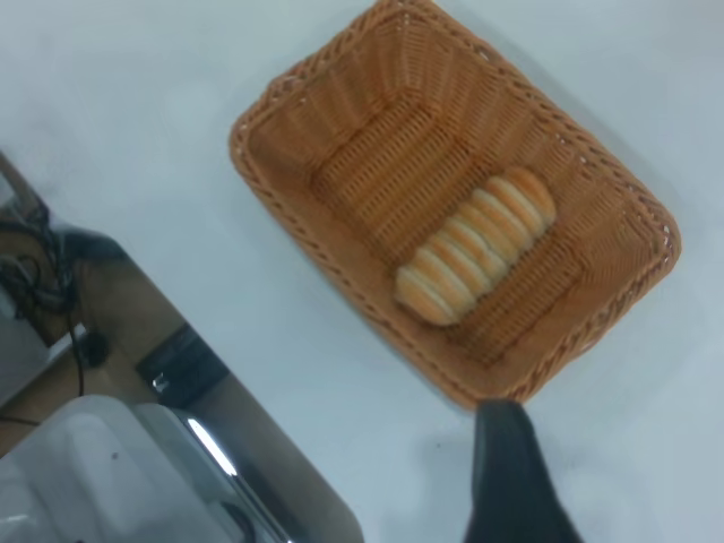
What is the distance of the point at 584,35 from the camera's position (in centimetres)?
60.2

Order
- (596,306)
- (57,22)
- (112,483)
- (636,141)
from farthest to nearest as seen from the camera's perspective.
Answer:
(112,483), (57,22), (636,141), (596,306)

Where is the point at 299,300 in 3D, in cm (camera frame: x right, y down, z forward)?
(-4.8, 2.0, 57.7)

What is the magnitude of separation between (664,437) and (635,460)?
1.14 inches

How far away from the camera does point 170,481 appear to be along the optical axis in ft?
2.87

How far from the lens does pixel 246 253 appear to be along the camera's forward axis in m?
0.59

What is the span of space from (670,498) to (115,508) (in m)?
0.65

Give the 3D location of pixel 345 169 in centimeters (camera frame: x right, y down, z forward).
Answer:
(-0.9, -9.2, 59.1)

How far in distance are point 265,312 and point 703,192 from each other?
371 millimetres

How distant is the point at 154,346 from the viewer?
1.47 meters

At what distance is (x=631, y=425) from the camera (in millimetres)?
531

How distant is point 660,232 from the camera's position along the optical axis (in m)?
0.47

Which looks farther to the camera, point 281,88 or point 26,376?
point 26,376

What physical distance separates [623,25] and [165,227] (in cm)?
43.4

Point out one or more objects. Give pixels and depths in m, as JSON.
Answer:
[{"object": "basket", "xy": [338, 97], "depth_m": 0.566}, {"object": "loaf", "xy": [476, 261], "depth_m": 0.517}]

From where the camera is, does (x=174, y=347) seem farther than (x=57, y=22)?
Yes

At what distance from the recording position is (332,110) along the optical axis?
0.57 metres

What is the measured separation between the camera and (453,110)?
578 millimetres
